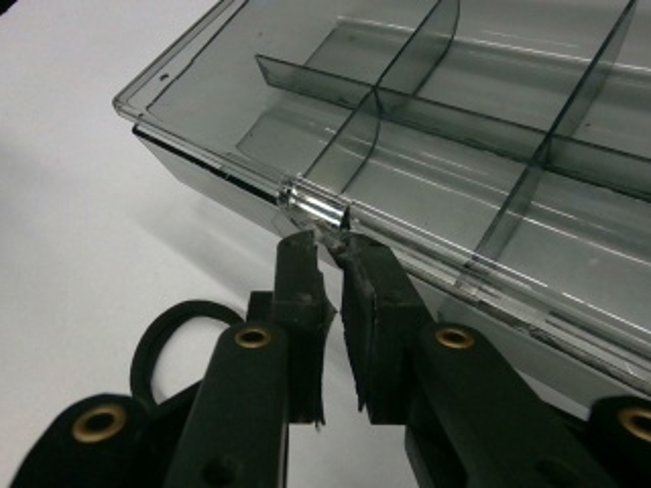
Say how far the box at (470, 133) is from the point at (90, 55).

10.1 inches

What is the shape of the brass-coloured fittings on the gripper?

The brass-coloured fittings are round and ring-shaped.

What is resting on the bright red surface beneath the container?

The surface is white, not red.

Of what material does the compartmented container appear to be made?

Transparent plastic

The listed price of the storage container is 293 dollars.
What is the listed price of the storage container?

293 dollars

